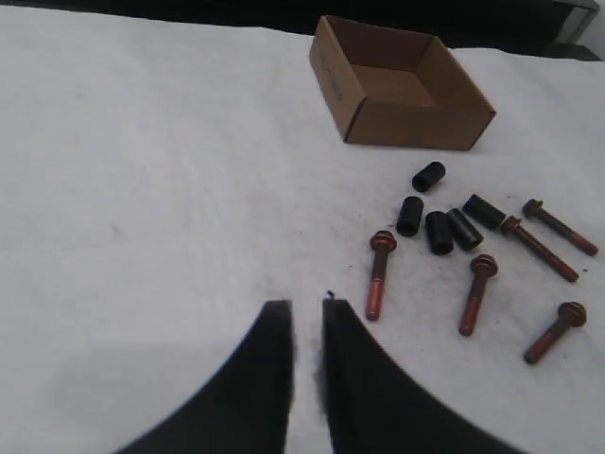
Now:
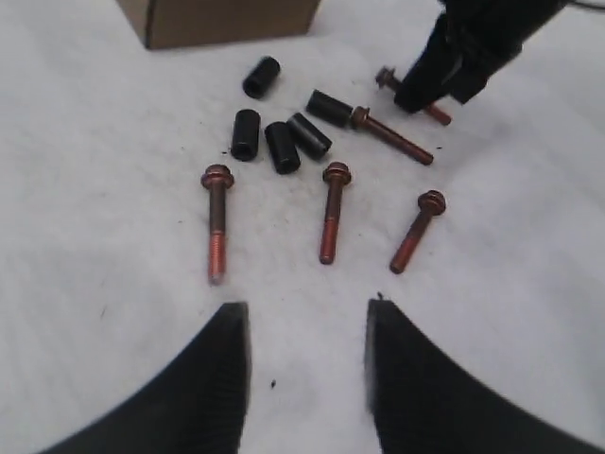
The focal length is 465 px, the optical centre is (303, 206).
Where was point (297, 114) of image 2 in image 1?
[455, 210]
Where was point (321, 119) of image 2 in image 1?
[474, 219]
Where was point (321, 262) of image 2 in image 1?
[460, 332]
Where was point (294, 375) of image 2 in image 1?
hidden
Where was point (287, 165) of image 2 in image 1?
[441, 246]
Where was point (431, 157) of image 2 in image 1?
[576, 276]
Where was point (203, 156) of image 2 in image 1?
[374, 224]
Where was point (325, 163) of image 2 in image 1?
[473, 255]
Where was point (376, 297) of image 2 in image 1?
[507, 378]
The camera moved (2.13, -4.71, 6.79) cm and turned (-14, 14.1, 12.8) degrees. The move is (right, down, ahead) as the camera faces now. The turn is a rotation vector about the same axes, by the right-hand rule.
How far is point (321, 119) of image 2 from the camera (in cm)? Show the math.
In image 1: (474, 219)
Lens distortion: small
Without the rotation = (474, 219) rotated by (14, -14.1, -12.8) degrees = (342, 82)
Disparity in y = 82 − 119 = -37 px
Pixels from centre = 82 − 206 = -124 px
Depth = (focal length × move down − pixels from centre × move ahead) / disparity = (465 × (-4.71) − (-124) × 6.79) / (-37) = (-2190.15 − (-841.96)) / (-37) = -1348.19 / (-37) = 36.4 cm
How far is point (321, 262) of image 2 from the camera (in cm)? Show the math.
In image 1: (460, 332)
Lens distortion: small
Without the rotation = (460, 332) rotated by (14, -14.1, -12.8) degrees = (348, 190)
Disparity in y = 190 − 262 = -72 px
Pixels from centre = 190 − 206 = -16 px
Depth = (focal length × move down − pixels from centre × move ahead) / disparity = (465 × (-4.71) − (-16) × 6.79) / (-72) = (-2190.15 − (-108.64)) / (-72) = -2081.51 / (-72) = 28.9 cm
